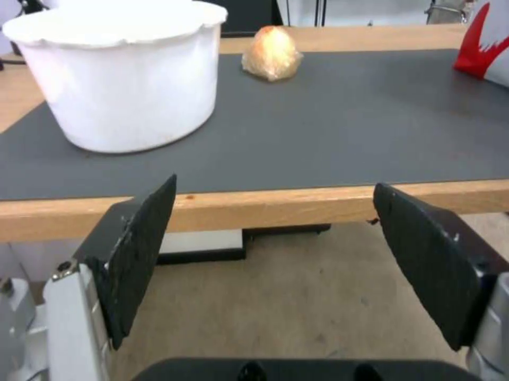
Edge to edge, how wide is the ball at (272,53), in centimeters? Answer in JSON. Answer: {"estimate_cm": 8.3}
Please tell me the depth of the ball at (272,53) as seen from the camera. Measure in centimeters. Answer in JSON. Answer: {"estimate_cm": 41.8}
